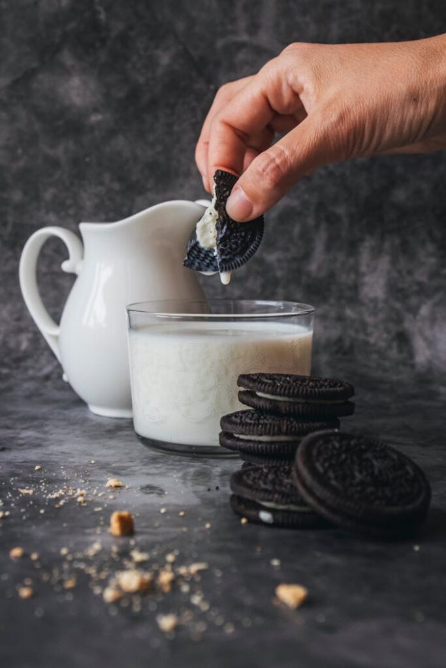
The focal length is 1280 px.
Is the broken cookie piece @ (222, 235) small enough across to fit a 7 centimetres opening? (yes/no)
Yes.
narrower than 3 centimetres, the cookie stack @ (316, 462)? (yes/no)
No.
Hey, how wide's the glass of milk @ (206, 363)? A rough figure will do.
8 centimetres.
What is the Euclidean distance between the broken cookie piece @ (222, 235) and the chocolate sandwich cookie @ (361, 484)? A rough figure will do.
15 centimetres.
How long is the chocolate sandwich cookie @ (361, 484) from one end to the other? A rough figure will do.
5 centimetres.
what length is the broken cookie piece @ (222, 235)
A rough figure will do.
5 centimetres.
